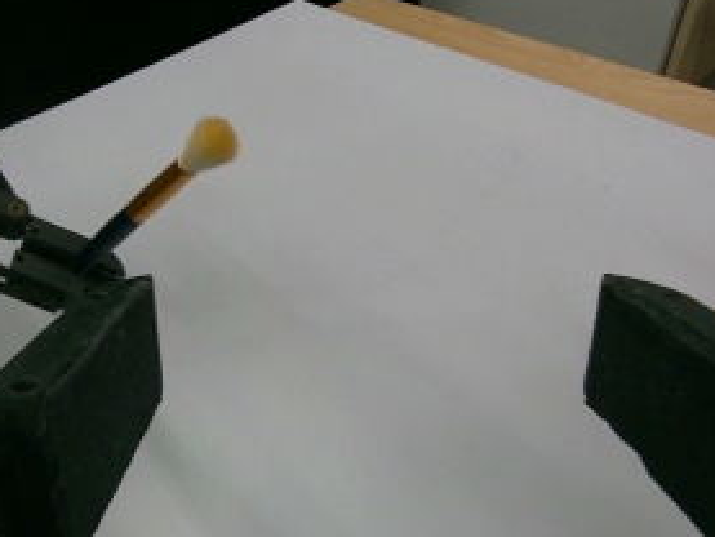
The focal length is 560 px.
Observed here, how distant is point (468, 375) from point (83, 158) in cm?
33.9

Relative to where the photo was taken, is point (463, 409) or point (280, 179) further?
point (280, 179)

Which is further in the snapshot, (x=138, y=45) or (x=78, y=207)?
(x=138, y=45)

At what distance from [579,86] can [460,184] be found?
184 millimetres

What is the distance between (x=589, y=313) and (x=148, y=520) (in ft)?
0.738

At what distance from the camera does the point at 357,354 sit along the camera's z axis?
0.277 metres

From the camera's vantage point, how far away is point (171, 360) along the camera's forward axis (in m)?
0.282

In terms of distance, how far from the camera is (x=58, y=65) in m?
0.982

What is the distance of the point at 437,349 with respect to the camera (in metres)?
0.275

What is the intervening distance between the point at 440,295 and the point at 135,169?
0.251 m

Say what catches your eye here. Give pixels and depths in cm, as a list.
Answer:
- brush (166, 187): 15.7 cm

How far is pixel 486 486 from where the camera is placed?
0.743 feet

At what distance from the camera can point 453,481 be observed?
229 mm

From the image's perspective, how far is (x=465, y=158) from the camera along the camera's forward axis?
1.258 feet

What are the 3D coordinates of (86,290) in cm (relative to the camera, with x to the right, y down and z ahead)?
(-10.6, 0.9, 21.1)

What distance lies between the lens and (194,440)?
0.249m

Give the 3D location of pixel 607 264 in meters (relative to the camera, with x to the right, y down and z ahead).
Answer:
(0.133, -0.002, 0.307)

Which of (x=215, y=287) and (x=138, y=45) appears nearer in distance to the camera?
(x=215, y=287)
